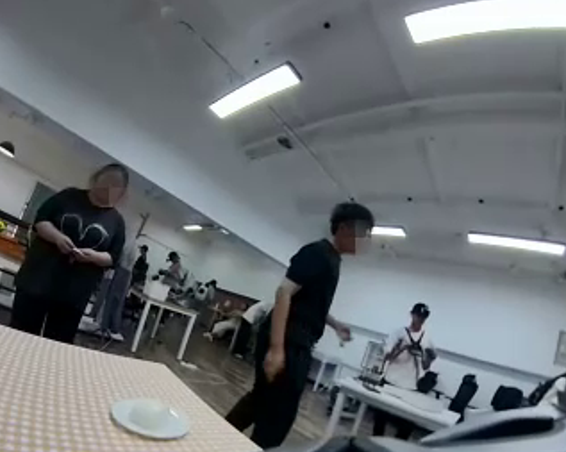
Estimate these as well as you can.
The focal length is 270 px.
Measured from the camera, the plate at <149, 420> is 0.4 m away.
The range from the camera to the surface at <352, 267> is 5.3 m.
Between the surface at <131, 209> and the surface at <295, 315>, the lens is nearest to the surface at <295, 315>.
